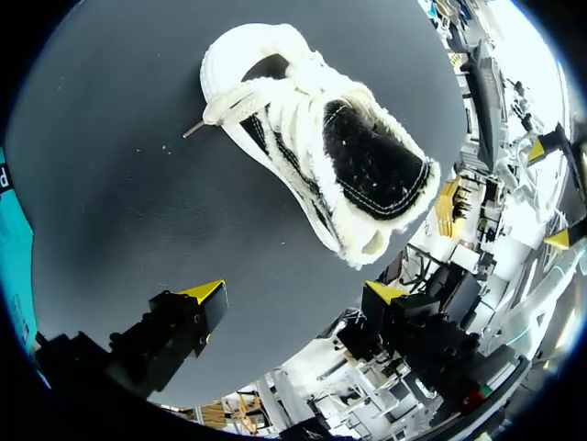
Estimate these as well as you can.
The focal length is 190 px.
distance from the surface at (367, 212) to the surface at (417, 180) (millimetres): 30
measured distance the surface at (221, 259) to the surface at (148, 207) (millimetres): 89
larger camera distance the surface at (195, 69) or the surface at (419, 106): surface at (419, 106)
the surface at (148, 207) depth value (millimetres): 135
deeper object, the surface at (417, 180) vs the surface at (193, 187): surface at (193, 187)
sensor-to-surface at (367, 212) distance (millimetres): 90
